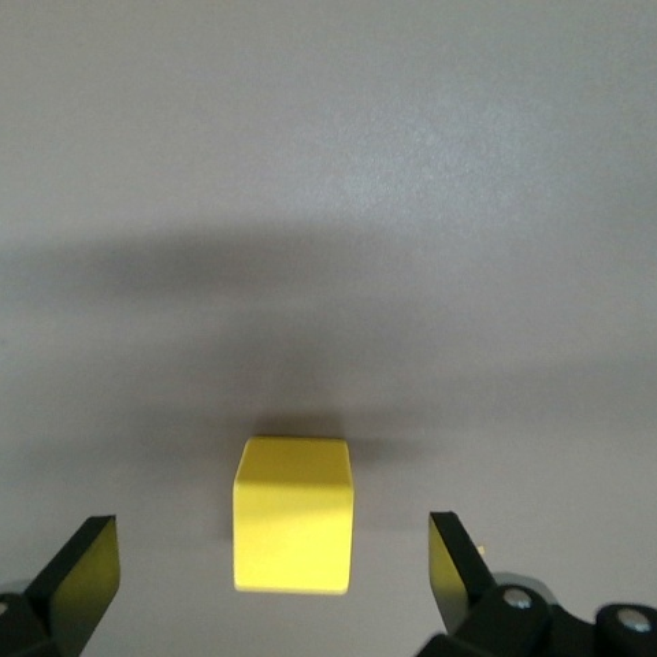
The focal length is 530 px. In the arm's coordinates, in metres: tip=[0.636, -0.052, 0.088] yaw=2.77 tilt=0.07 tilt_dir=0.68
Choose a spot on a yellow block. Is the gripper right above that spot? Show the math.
Yellow block: pixel (294, 485)
Where the gripper would land: (290, 421)
Error right in the picture ≈ 0.003 m
Error up in the picture ≈ -0.012 m
Picture right, in the arm's axes = (cos(yaw), sin(yaw)) = (cos(2.77), sin(2.77)) = (-0.932, 0.363)
Picture up, in the arm's axes = (-sin(yaw), cos(yaw)) = (-0.363, -0.932)
Move = error right × picture right + error up × picture up = 0.003 × (-0.932, 0.363) + (-0.012) × (-0.363, -0.932) = (0.002, 0.012) m
Goal = tip + move = (0.636, -0.052) + (0.002, 0.012) = (0.638, -0.040) m
Length of the move = √(0.002² + 0.012²) = 0.012 m
Lined up (within 0.02 m)? 0.012 < 0.02, so yes
